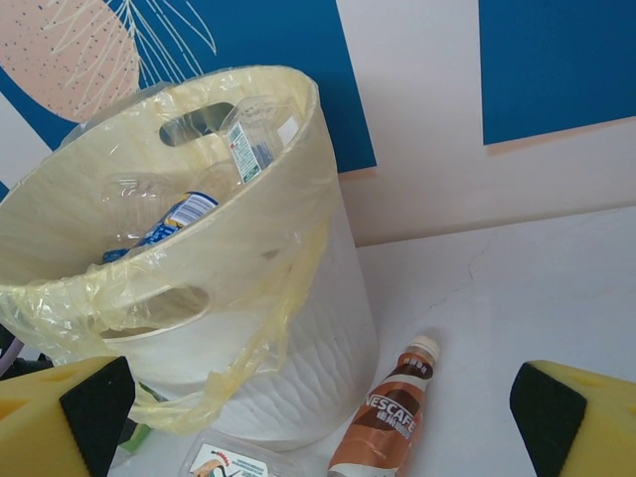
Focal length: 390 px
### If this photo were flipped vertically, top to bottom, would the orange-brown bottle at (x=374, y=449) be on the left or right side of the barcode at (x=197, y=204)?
Right

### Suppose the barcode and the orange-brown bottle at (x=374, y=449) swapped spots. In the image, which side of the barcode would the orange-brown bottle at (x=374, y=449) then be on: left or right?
Left

